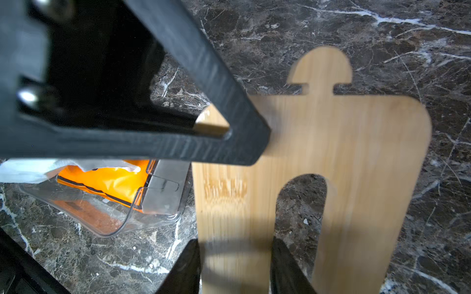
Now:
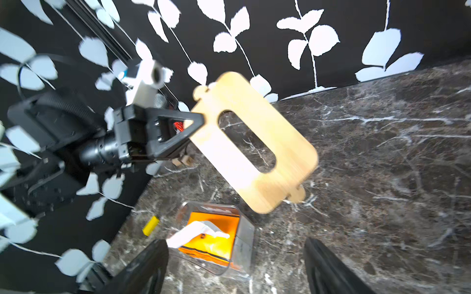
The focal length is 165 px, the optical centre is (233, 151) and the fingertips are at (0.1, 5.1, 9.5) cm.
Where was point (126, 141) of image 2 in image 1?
out of view
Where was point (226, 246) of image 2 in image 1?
[133, 185]
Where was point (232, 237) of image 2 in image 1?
[145, 173]
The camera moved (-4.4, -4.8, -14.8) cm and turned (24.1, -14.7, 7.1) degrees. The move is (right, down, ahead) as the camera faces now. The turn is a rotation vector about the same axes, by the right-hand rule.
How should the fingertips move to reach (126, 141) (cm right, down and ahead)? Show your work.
Match in image 1: out of view, so can't triangulate
Depth ~ 20.4 cm
Right of the camera = (x - centre x) * depth / focal length = (126 - 233) * 20.4 / 165 = -13.2 cm
Down from the camera = (y - centre y) * depth / focal length = (141 - 151) * 20.4 / 165 = -1.2 cm
Offset = (right, down, depth) - fingertips = (-13.2, -1.2, 20.4) - (0.1, 5.1, 9.5) = (-13.3, -6.3, 10.9) cm
Between the fingers? no
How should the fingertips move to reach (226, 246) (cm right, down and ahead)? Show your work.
Match in image 1: (133, 185)
Lens distortion: small
Without the rotation = (133, 185) rotated by (-24.1, 14.7, -7.1) degrees = (180, 271)
Disparity in x = 180 - 226 = -46 px
Pixels from centre = 180 - 233 = -53 px
Depth = (focal length * move right - pixels from centre * move ahead) / disparity = (165 * (-4.4) - (-53) * (-14.8)) / (-46) = (-726 - 784.4) / (-46) = -1510.4 / (-46) = 32.8 cm
Right of the camera ~ -1.5 cm
Down from the camera ~ 17.7 cm
Offset = (right, down, depth) - fingertips = (-1.5, 17.7, 32.8) - (0.1, 5.1, 9.5) = (-1.6, 12.6, 23.3) cm
Between the fingers? no
